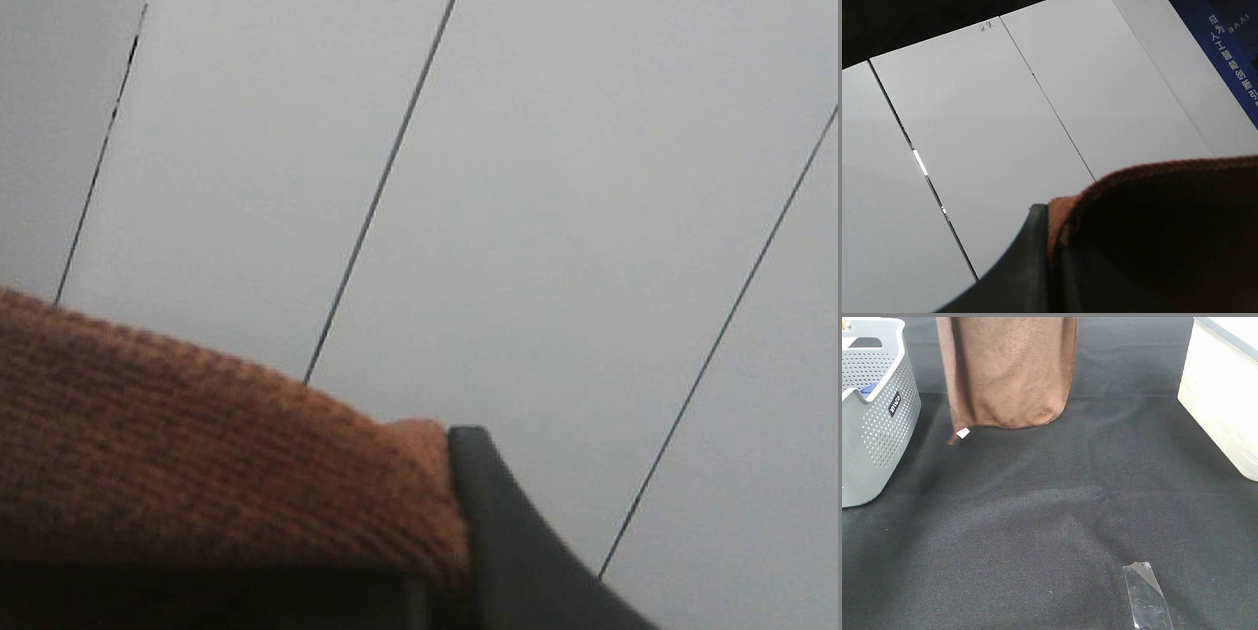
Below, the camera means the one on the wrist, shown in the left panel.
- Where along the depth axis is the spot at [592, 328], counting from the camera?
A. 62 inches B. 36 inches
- B. 36 inches
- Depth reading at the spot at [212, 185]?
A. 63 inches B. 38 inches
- B. 38 inches
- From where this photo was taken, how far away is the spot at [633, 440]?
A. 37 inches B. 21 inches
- A. 37 inches
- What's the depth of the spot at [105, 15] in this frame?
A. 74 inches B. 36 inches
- B. 36 inches
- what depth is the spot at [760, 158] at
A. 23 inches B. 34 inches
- B. 34 inches
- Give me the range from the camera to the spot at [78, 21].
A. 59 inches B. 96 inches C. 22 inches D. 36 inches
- D. 36 inches
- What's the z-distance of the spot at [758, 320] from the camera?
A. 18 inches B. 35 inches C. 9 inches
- B. 35 inches
